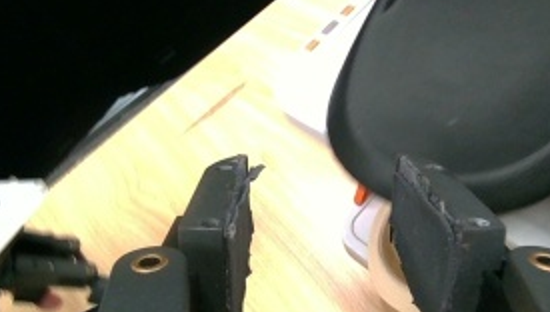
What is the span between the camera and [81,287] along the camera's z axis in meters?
0.29

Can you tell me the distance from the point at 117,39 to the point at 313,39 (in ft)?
2.82

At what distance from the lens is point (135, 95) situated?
131.6 centimetres

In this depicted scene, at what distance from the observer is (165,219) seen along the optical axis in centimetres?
39.8

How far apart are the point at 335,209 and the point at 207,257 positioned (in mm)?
283

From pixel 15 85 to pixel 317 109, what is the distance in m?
0.95

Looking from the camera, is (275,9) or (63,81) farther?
(63,81)

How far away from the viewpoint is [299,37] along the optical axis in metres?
0.48

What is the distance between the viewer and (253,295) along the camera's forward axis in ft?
1.09

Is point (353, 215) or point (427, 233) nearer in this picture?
point (427, 233)

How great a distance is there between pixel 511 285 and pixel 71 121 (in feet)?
4.24

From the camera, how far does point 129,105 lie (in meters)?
1.32

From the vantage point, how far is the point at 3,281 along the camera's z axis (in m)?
0.26

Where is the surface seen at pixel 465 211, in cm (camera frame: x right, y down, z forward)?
(3.4, 1.0, 7.6)

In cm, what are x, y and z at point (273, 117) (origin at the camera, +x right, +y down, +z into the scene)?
(-0.2, -3.8, 42.6)

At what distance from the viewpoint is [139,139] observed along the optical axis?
46.7cm

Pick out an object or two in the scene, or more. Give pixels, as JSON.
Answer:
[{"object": "black sandals", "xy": [513, 49]}]

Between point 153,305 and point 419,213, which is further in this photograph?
point 419,213
